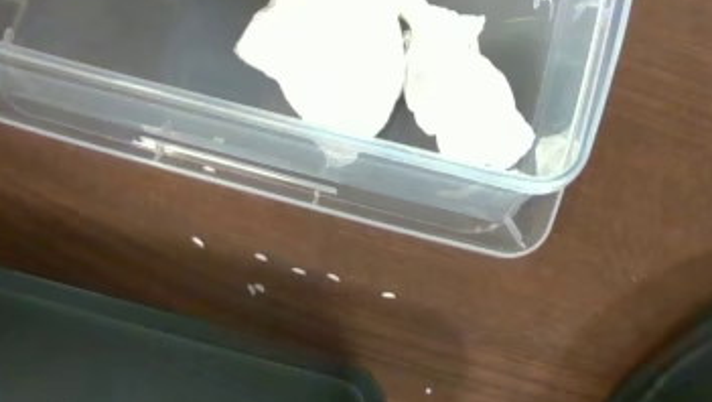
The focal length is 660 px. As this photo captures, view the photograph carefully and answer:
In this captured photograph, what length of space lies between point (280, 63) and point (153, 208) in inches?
3.92

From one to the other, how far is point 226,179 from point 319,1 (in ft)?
0.335

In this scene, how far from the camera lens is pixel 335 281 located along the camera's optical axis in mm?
332

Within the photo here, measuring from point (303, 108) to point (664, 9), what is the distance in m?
0.215

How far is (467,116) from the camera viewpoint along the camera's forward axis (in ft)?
1.051

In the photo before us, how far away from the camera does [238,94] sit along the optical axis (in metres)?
0.359

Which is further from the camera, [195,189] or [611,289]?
[195,189]

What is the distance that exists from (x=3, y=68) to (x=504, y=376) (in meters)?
0.264

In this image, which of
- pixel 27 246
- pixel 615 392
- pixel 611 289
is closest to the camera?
pixel 615 392

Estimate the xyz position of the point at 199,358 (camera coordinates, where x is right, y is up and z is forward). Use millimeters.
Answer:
(-75, -76, 324)

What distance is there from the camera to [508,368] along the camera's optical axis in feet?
1.036

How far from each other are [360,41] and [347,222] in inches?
3.55

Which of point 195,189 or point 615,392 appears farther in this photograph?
point 195,189

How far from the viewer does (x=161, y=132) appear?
0.340 metres

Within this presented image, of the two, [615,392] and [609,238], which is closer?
[615,392]

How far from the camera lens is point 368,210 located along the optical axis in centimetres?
33.9

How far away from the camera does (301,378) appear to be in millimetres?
319

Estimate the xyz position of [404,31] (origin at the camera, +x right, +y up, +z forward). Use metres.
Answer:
(0.025, 0.085, 0.333)

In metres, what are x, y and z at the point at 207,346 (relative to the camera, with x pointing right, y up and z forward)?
(-0.071, -0.071, 0.325)

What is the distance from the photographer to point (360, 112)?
328 millimetres

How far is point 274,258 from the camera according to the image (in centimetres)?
33.7

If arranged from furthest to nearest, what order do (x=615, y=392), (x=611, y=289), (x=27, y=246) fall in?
1. (x=27, y=246)
2. (x=611, y=289)
3. (x=615, y=392)

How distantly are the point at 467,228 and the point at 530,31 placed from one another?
0.394ft
